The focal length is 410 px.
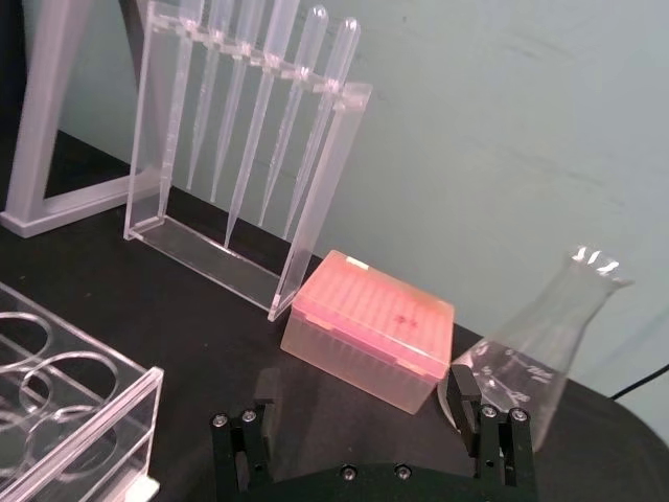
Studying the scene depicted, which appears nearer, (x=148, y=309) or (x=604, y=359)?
(x=148, y=309)

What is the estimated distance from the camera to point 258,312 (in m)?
0.341

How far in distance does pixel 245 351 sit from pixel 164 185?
0.159 m

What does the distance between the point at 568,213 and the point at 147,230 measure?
593 mm

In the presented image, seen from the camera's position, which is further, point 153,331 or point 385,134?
point 385,134

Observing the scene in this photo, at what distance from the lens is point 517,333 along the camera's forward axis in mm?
276

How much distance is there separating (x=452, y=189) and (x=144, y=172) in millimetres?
485

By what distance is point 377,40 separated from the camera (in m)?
0.610

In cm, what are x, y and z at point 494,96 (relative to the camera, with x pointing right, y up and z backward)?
(23.5, 22.7, -59.8)

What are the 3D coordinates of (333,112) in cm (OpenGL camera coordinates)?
(0.0, 9.2, -27.1)

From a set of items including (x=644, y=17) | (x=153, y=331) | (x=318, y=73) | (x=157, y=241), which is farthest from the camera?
(x=318, y=73)

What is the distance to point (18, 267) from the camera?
11.66 inches

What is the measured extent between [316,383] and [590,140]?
1.761 feet

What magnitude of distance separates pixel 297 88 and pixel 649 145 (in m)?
0.541

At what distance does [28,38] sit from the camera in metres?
0.755

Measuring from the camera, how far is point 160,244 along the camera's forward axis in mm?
361

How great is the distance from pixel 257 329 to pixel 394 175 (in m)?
0.444

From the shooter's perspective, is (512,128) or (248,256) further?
(512,128)

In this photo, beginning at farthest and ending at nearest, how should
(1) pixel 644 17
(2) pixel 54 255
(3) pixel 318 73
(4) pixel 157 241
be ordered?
(3) pixel 318 73, (1) pixel 644 17, (4) pixel 157 241, (2) pixel 54 255

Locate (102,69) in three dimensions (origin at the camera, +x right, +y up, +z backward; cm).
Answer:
(-43.8, 34.6, -77.4)

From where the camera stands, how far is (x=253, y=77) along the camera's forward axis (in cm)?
68.5

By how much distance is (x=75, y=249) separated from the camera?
329 millimetres

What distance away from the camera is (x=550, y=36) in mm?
548
